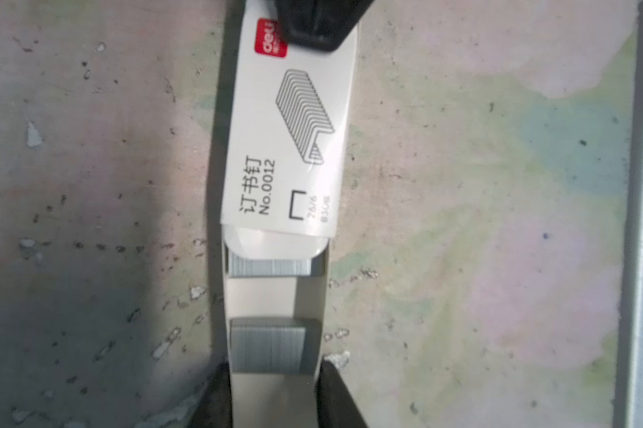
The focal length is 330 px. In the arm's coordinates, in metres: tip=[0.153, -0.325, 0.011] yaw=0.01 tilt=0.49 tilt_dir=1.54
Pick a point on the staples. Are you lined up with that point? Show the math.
Staples: pixel (267, 349)
Spot straight below the gripper: (269, 377)
Error right in the image ~ -0.001 m
Error up in the image ~ 0.012 m
Image right, in the arm's axes = (cos(yaw), sin(yaw)) = (cos(0.01), sin(0.01)) = (1.000, 0.010)
Image up, in the arm's axes = (-sin(yaw), cos(yaw)) = (-0.010, 1.000)
Move = error right * image right + error up * image up = -0.001 * (1.000, 0.010) + 0.012 * (-0.010, 1.000) = (-0.001, 0.012) m
Target = tip + move = (0.153, -0.325) + (-0.001, 0.012) = (0.152, -0.313) m
Distance to move = sqrt((-0.001)**2 + 0.012**2) = 0.012 m
Lined up (within 0.02 m)? 0.012 < 0.02, so yes
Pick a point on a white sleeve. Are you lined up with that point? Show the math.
White sleeve: pixel (289, 123)
Spot straight below the gripper: (269, 377)
Error right in the image ~ 0.004 m
Error up in the image ~ 0.066 m
Image right, in the arm's axes = (cos(yaw), sin(yaw)) = (cos(0.01), sin(0.01)) = (1.000, 0.010)
Image up, in the arm's axes = (-sin(yaw), cos(yaw)) = (-0.010, 1.000)
Move = error right * image right + error up * image up = 0.004 * (1.000, 0.010) + 0.066 * (-0.010, 1.000) = (0.003, 0.066) m
Target = tip + move = (0.153, -0.325) + (0.003, 0.066) = (0.156, -0.259) m
Distance to move = sqrt(0.003**2 + 0.066**2) = 0.066 m
Lined up (within 0.02 m)? 0.066 >= 0.02, so no
